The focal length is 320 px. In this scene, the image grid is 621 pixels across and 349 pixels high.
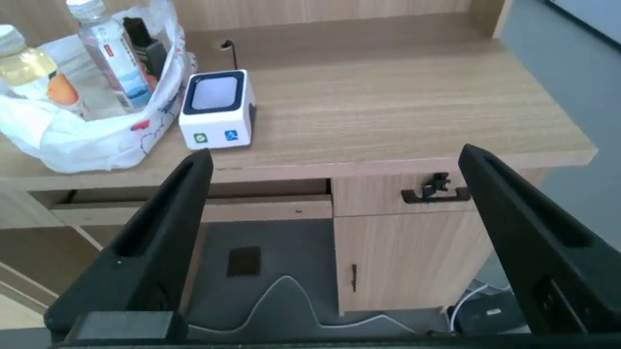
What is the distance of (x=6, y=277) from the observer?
777mm

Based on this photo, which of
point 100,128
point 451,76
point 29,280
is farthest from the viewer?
point 29,280

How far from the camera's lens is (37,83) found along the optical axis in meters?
0.42

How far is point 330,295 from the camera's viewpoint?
101.6 cm

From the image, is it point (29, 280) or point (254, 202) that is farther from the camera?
point (29, 280)

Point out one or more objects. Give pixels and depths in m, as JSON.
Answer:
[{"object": "black handle", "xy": [438, 199], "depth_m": 0.519}]

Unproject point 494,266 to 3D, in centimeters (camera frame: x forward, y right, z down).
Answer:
(107.6, 63.3, 32.2)

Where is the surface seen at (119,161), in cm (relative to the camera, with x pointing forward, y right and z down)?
(45.2, -27.5, -1.6)

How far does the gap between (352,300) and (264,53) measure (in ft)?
2.29

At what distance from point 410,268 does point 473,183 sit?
703 millimetres

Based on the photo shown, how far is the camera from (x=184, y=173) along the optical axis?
0.353 feet

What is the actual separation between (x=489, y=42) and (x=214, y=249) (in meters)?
1.01

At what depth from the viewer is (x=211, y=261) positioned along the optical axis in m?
1.10

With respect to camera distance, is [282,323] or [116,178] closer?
[116,178]

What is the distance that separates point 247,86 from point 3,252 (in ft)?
2.45

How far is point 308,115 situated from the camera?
510 mm

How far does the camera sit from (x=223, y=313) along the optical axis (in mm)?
994

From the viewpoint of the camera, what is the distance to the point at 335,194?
1.728 feet
